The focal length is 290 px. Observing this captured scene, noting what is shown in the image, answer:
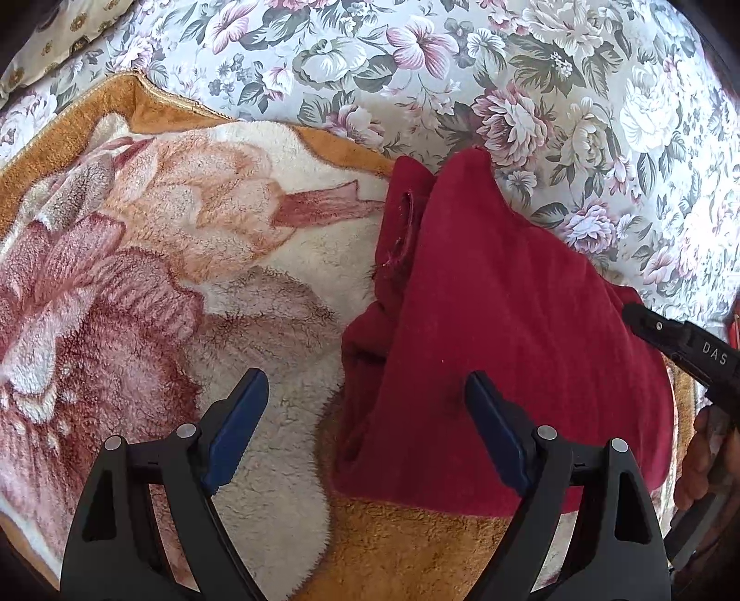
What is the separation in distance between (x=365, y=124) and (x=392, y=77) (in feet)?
0.179

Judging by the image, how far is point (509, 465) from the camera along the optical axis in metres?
0.066

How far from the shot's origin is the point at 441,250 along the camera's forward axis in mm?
136

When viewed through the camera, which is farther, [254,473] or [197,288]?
[197,288]

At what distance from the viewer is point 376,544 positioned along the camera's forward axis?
102 millimetres

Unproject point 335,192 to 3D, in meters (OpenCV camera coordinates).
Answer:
(-0.024, -0.084, 0.205)

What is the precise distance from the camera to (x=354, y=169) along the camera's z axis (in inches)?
8.94

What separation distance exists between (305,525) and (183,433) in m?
0.076

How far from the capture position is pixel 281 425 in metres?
0.119

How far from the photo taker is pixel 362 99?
0.700 feet

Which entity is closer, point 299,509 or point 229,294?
point 299,509

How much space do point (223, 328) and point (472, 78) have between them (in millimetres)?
275

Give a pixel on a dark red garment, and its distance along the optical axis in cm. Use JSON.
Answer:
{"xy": [500, 296], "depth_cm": 15.1}

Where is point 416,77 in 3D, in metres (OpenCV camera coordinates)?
(0.044, -0.199, 0.192)

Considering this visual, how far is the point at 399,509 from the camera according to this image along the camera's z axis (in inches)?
4.49

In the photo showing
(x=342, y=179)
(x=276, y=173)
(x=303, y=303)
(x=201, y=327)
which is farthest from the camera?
(x=342, y=179)

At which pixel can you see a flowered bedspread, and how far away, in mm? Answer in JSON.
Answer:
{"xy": [463, 70], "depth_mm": 179}

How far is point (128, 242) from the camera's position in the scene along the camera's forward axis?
12.8 cm
